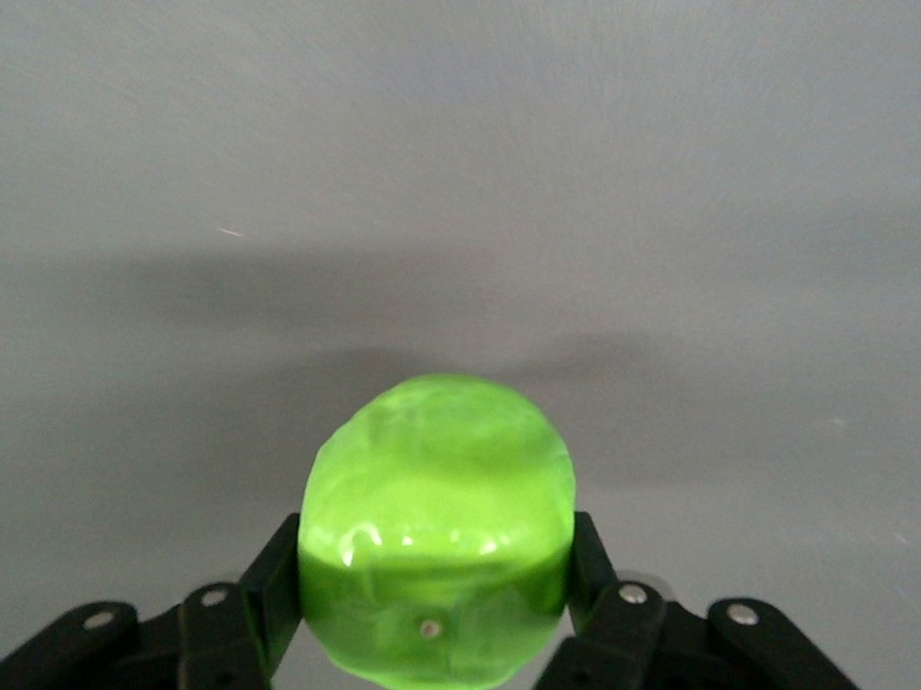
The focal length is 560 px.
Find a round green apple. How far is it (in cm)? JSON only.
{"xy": [436, 535], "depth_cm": 12.3}
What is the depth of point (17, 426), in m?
0.261
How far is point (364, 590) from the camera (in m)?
0.123
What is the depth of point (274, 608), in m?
0.124
